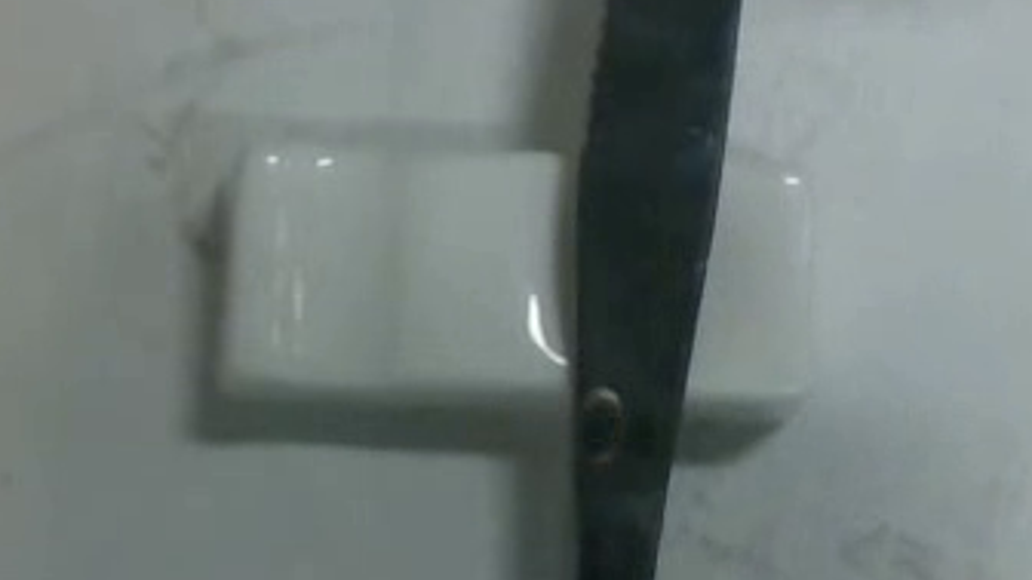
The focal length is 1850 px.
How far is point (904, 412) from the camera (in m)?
0.25
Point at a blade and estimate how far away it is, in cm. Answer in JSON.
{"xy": [652, 164], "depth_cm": 23.3}
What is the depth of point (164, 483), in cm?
24.6
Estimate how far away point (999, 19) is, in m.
0.26
